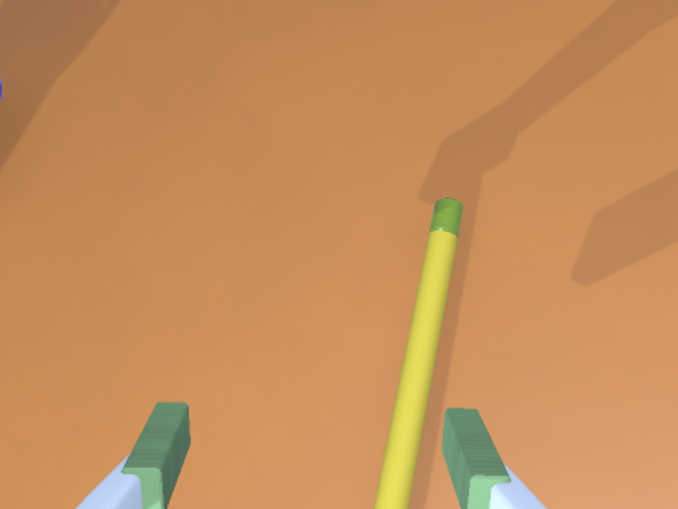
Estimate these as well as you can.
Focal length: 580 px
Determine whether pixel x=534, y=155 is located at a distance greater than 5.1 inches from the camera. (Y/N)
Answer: Y.
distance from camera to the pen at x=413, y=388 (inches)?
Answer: 7.1 inches.
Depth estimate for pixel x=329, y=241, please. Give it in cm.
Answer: 22.4 centimeters.
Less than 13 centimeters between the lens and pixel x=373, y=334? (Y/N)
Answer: N.
